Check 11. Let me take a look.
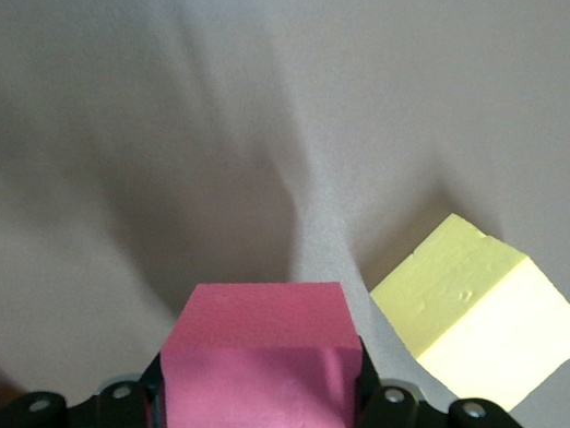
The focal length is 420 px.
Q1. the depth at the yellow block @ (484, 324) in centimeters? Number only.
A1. 17.3

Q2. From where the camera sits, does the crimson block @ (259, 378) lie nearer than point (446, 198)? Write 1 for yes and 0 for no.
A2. 1

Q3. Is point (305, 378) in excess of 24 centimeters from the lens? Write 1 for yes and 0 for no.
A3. 0

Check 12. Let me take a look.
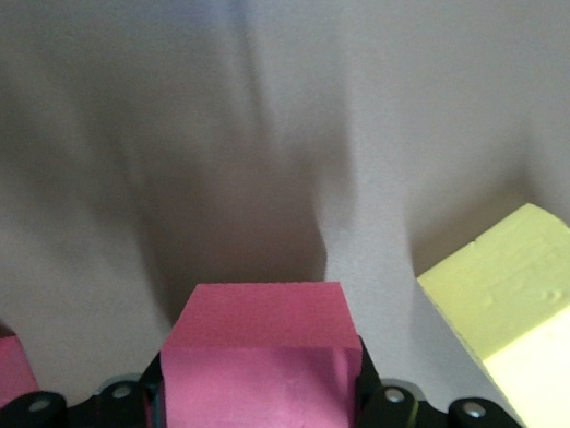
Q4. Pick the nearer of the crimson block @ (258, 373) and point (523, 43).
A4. crimson block @ (258, 373)

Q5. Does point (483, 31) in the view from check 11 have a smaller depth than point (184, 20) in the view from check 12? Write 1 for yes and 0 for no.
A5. 0

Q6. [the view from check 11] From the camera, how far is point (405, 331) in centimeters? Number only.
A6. 18.9

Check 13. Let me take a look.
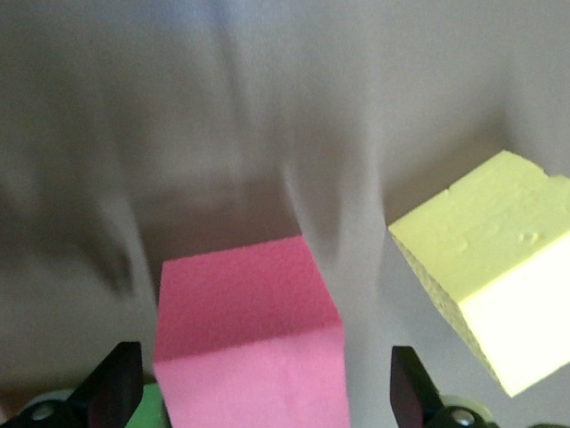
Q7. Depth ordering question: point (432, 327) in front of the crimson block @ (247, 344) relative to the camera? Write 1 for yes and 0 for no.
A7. 0

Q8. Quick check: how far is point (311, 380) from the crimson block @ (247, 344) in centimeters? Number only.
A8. 2.7

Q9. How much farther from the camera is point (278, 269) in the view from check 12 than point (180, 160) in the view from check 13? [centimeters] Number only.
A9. 2.8

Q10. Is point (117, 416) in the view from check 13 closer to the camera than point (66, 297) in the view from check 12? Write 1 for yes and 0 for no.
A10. 1

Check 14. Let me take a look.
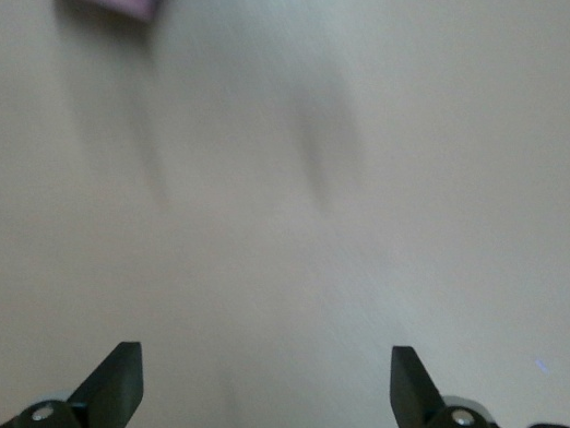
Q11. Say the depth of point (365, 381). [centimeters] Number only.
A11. 27.6

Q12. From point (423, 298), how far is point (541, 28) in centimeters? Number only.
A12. 17.3

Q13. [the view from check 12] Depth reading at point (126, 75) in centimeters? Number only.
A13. 15.4

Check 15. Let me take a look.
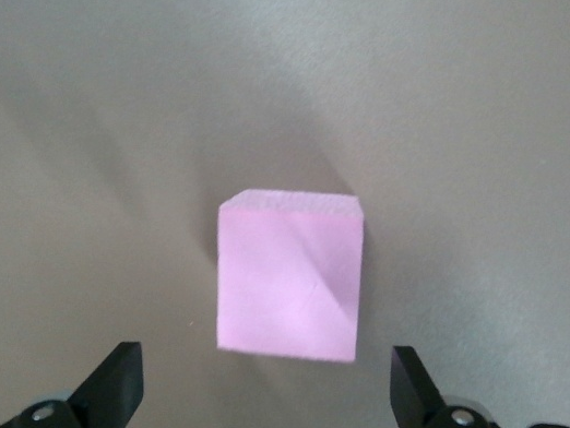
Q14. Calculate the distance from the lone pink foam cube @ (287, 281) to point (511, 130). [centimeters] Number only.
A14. 13.9

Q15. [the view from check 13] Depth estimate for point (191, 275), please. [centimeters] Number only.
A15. 16.4

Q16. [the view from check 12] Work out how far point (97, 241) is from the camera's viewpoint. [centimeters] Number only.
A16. 17.5

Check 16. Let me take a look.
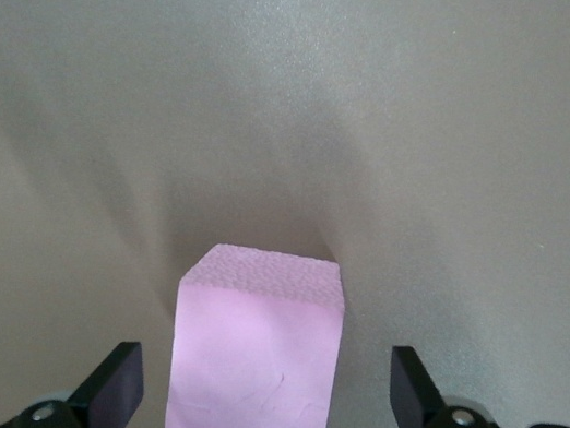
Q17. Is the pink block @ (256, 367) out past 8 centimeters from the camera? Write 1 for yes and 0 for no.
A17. 1

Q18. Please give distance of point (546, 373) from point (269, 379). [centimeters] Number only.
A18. 14.6

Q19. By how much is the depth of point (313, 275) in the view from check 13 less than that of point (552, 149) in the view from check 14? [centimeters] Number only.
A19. 9.1

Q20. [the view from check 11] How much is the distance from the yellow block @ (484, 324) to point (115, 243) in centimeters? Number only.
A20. 16.7

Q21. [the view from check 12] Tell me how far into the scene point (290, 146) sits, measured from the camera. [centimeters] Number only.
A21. 16.9

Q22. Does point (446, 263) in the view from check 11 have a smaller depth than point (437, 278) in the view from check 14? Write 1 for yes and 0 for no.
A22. 1

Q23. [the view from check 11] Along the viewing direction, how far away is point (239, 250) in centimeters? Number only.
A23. 21.0

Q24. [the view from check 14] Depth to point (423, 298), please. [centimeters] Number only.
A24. 26.5

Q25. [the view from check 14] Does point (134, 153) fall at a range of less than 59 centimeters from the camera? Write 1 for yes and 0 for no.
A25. 1

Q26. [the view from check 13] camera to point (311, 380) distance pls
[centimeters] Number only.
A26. 13.8

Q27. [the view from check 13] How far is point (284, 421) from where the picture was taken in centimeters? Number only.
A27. 14.3

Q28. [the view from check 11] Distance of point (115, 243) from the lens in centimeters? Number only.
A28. 20.1

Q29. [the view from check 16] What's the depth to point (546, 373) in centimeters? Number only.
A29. 20.6

